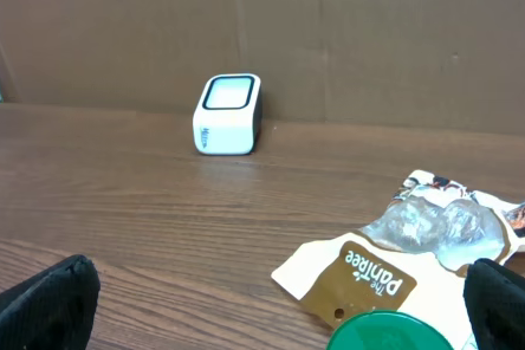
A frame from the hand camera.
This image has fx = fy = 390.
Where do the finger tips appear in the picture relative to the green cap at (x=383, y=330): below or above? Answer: In the picture, the finger tips are above the green cap at (x=383, y=330).
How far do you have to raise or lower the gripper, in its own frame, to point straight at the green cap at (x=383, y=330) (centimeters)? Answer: Move 9.7cm down.
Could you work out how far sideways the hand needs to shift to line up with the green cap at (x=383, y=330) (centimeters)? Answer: About 5.0cm right, I think.
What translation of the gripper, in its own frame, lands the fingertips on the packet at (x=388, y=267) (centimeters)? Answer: It's 7.9cm right, 14.3cm down and 15.4cm forward in the gripper's frame.
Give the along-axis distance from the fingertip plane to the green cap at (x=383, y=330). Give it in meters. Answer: 0.062m ahead.
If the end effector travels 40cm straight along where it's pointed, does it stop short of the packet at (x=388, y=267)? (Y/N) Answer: N.
